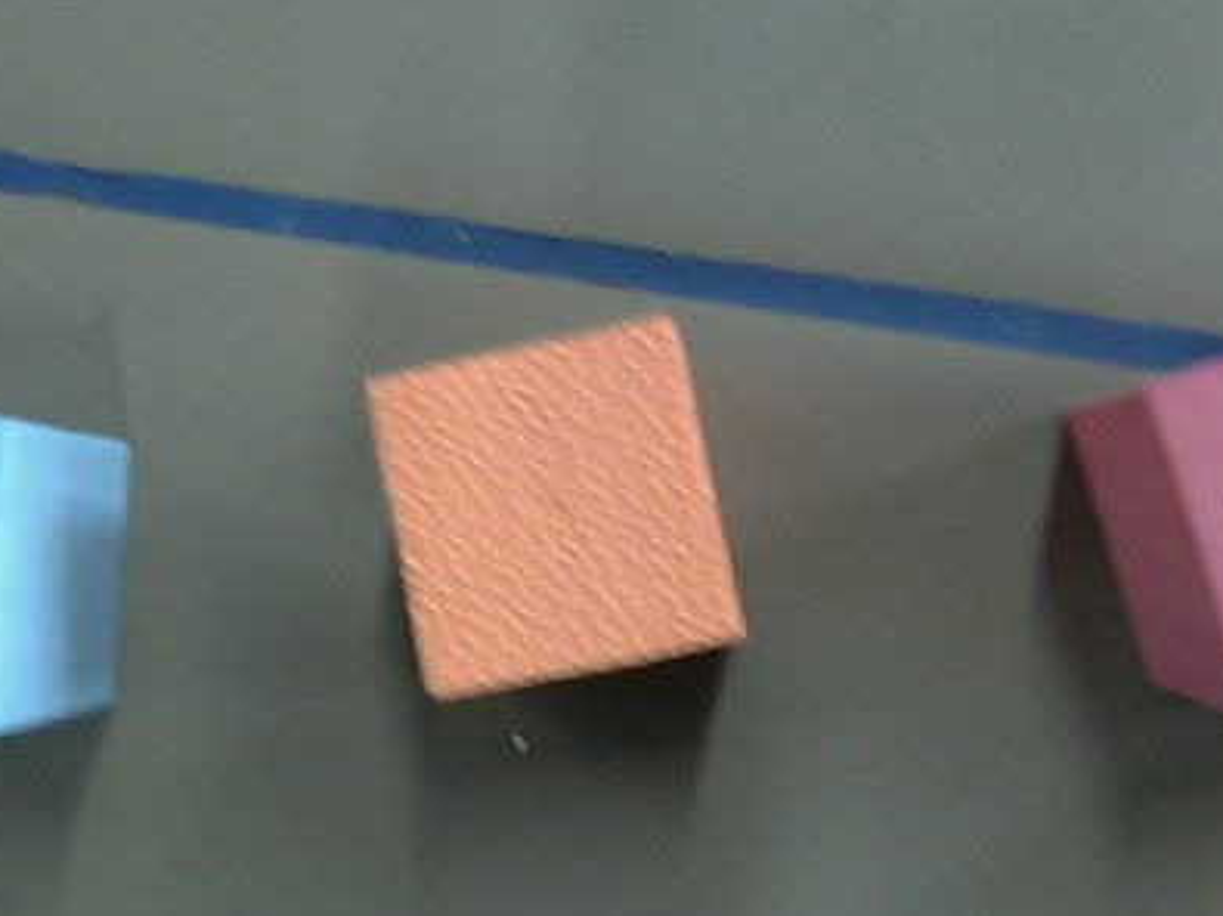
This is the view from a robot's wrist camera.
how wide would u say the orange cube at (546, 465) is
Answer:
about 0.059 m
